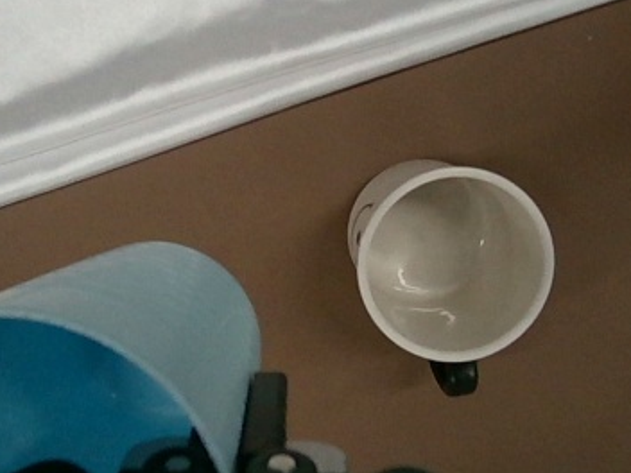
**Where along the depth axis is the mug at [454, 264], counting from the camera?**
41.8 cm

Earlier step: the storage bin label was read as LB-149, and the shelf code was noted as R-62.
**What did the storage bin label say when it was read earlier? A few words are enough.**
It said LB-149.

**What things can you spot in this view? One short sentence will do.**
I can see a white mug, a blue cup-like container, shiny white material, a brown surface and parts of a gripper.

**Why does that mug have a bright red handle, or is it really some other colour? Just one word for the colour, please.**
Black

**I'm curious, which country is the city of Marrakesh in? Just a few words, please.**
It's in Morocco.

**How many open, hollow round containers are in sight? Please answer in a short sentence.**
There are two of them in sight.

